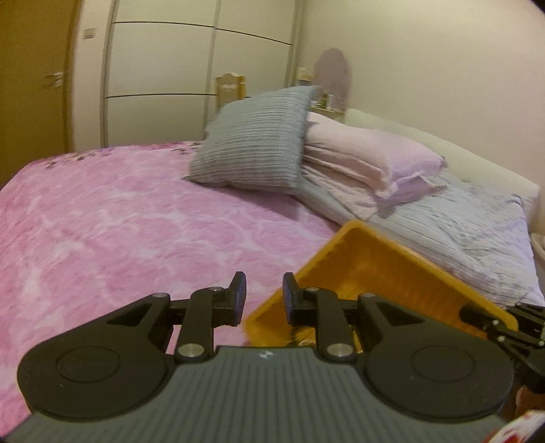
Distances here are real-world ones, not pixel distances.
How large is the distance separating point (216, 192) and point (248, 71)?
183.8 centimetres

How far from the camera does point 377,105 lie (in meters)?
1.640

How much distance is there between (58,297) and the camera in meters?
0.287

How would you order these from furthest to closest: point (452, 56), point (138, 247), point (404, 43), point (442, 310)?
point (404, 43), point (452, 56), point (138, 247), point (442, 310)

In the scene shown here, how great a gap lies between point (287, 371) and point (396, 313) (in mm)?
48

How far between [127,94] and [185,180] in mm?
1424

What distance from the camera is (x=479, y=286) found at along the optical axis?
32.9 cm

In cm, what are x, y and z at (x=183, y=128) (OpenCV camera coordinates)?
(-70.7, -74.8, 200.3)

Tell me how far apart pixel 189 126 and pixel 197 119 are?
0.086 meters

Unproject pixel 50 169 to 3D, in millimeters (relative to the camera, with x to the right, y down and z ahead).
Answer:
(-854, -186, 718)

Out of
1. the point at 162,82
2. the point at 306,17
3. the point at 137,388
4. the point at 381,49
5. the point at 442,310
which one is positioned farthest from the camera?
the point at 306,17

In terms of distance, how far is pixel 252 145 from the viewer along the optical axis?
0.667 m

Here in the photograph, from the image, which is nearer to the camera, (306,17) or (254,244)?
(254,244)

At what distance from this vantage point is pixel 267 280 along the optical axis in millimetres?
430

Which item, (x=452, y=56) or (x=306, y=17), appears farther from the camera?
(x=306, y=17)

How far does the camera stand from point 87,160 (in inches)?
33.55

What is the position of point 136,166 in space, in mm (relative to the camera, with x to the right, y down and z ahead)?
(-485, -186, 848)

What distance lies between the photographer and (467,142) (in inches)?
44.50

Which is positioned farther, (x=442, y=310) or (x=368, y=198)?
(x=368, y=198)

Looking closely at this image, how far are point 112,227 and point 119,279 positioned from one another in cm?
18.4

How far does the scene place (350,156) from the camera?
24.16 inches

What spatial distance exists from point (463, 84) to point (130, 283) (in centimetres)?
184.2

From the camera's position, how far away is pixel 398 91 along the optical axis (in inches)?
57.90
